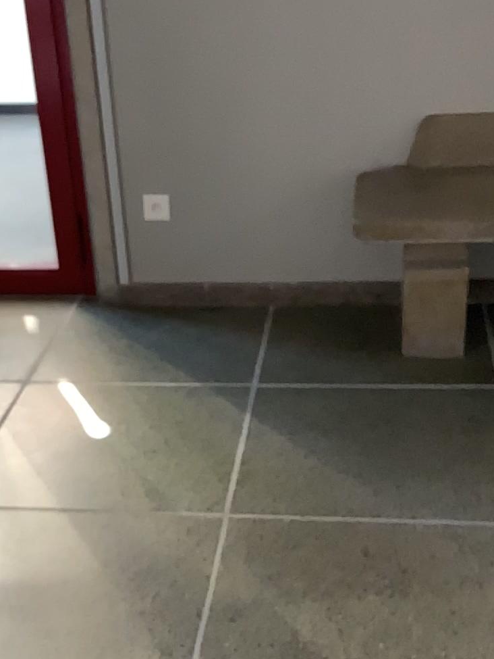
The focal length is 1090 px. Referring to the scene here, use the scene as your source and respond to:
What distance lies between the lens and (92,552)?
96.1 inches

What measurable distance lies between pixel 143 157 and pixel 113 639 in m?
1.85

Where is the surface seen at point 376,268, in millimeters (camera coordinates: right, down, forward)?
(426, -198, 3656)

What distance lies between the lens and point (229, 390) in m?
3.13

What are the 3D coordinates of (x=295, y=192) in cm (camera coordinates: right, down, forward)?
(15, -44, 357)

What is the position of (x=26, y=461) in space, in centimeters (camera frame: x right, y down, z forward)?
(-57, 34, 281)

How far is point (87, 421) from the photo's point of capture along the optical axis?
9.82ft

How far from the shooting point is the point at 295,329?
3.51 metres

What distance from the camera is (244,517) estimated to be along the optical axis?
2538 millimetres

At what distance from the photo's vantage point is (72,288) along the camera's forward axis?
3.81 meters

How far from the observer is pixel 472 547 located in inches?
94.9

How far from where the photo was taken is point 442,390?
3091 millimetres

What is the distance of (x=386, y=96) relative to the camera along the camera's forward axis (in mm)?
3417
